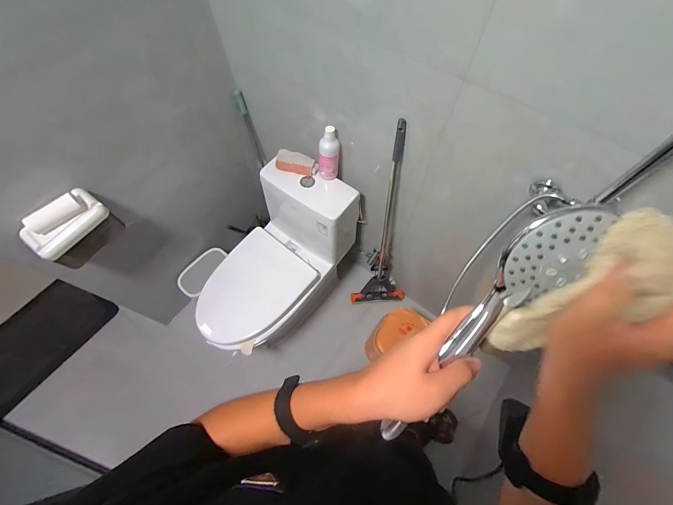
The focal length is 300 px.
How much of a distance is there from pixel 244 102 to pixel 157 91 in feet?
1.011

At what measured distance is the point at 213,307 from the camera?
1338 mm

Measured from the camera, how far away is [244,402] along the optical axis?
0.376 metres

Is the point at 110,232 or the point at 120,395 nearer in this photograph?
the point at 110,232

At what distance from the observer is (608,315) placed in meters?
0.233

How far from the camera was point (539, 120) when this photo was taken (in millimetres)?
609

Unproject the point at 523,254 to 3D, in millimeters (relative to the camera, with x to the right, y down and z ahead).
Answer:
(159, 2, 257)

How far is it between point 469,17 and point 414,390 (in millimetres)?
631

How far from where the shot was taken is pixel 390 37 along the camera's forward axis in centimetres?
66.3

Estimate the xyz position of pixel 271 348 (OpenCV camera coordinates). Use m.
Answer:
(-0.346, 0.511, 1.615)

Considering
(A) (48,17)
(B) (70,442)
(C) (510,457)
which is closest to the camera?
(C) (510,457)

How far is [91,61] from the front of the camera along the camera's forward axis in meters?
0.794

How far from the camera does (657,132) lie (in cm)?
48.3

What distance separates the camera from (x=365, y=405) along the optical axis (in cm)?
29.3

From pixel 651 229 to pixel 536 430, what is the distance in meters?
0.212

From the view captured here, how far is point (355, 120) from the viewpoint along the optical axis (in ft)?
3.009

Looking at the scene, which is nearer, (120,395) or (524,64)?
(524,64)

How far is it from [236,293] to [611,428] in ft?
4.284

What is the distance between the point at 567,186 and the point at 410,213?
50.0 centimetres

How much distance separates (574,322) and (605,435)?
2.401ft

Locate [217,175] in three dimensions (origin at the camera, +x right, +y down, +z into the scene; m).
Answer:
(-0.574, -0.372, 1.462)

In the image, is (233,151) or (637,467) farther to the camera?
(233,151)

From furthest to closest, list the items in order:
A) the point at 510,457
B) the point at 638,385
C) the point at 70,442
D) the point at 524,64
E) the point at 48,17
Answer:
1. the point at 70,442
2. the point at 638,385
3. the point at 48,17
4. the point at 524,64
5. the point at 510,457
